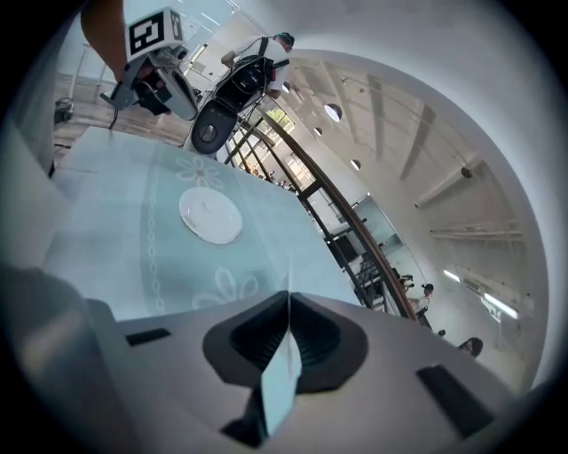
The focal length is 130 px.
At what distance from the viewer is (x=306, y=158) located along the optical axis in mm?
955

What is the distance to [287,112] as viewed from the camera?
17.263ft

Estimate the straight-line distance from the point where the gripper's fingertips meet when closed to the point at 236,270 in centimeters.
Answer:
19.9

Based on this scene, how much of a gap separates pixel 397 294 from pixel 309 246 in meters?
0.64

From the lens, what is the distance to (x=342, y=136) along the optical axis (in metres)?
5.63

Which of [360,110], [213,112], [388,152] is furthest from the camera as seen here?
[388,152]

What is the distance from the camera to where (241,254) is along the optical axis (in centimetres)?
30.5

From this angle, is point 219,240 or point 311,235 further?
point 311,235

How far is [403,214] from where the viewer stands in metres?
4.55

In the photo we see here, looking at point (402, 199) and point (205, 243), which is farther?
point (402, 199)

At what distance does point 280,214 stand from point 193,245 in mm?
381

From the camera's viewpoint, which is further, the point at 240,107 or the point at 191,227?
the point at 240,107

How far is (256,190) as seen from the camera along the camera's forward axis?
53.1 centimetres

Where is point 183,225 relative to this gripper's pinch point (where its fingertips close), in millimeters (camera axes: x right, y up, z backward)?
(-205, 53, -121)

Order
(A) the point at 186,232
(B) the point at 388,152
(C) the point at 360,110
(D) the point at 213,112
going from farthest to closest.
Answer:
(B) the point at 388,152 → (C) the point at 360,110 → (D) the point at 213,112 → (A) the point at 186,232

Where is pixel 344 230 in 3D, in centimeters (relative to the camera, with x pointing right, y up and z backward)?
(225.0, -17.6, -516.9)

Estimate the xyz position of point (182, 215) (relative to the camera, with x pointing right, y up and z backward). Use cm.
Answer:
(-21.9, 2.0, -23.2)

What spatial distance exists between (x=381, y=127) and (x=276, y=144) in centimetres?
487.0

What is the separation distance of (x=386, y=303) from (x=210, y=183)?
199.2cm

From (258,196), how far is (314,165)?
60.9 centimetres

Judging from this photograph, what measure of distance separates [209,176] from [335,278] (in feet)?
2.17

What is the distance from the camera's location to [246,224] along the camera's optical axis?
0.37 m

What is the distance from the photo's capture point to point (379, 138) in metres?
3.83

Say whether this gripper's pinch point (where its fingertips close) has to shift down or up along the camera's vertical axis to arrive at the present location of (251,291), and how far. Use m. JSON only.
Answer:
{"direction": "down", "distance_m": 0.089}

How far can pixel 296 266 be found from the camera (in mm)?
442

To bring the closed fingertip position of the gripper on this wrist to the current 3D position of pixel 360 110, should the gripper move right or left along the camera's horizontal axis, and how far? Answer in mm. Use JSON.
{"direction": "right", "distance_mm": 2391}

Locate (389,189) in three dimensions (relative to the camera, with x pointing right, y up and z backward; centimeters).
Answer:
(427.7, 156.2, -484.0)
